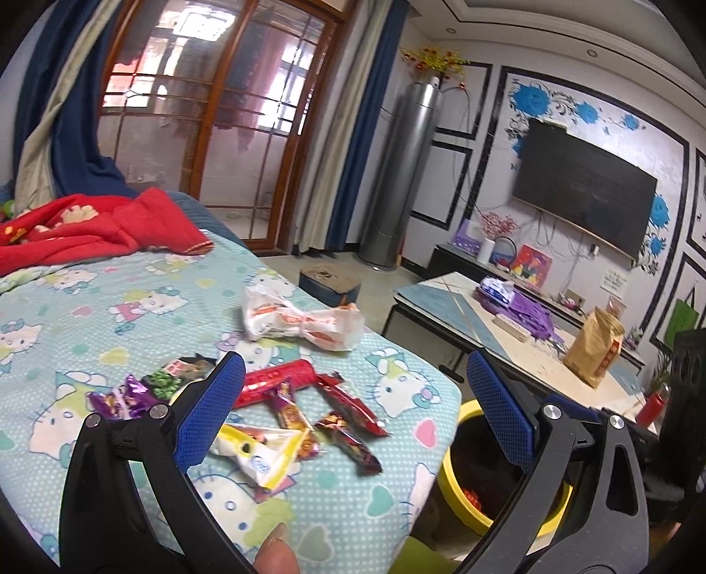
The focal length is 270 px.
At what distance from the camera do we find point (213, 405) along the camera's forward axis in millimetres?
77

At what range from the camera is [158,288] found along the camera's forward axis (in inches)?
13.37

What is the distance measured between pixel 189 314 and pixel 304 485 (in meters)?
0.266

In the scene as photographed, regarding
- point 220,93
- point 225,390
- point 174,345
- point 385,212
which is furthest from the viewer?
point 385,212

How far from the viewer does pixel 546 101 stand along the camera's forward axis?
1.525 metres

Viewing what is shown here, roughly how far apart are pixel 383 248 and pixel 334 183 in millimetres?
779

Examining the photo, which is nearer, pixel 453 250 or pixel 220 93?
pixel 220 93

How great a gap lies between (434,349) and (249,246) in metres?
1.731

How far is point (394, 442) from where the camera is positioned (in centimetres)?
22.3

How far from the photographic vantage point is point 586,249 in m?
1.556

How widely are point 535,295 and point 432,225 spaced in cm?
120.1

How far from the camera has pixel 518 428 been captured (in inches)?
2.55

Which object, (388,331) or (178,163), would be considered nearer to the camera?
(388,331)

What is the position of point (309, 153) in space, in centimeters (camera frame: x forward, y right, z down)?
(197.9, -34.9, -101.3)

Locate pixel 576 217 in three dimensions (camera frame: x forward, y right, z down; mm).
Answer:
(1541, 1743, -498)

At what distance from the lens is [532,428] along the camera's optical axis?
60mm

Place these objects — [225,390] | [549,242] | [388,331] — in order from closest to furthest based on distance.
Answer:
[225,390], [388,331], [549,242]

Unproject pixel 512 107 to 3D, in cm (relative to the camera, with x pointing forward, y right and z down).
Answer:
(175.9, 143.8, -156.3)

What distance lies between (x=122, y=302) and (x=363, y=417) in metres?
0.351

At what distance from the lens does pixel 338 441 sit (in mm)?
205

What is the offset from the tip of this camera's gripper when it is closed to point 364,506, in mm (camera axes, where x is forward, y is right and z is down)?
(26, 9, 138)

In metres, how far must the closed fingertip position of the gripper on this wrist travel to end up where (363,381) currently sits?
0.200

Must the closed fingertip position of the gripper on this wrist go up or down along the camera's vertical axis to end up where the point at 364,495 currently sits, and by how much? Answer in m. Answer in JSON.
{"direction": "down", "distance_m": 0.134}

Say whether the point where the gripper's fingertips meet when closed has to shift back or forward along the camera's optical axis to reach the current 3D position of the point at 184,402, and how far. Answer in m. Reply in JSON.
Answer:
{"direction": "back", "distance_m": 0.064}

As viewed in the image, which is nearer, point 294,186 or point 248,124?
point 248,124

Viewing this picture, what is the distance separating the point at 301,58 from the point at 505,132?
1841 millimetres

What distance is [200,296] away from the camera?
365 mm
